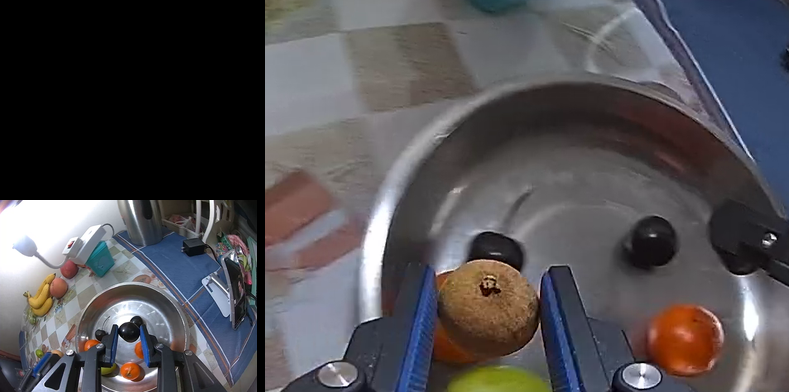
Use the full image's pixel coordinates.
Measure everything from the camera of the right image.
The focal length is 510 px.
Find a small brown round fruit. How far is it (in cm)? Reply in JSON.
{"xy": [488, 305], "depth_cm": 11.6}
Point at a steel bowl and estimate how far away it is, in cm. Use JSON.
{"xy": [764, 192], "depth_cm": 25.9}
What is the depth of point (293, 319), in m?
0.203
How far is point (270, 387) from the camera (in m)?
0.185
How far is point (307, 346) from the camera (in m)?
0.199
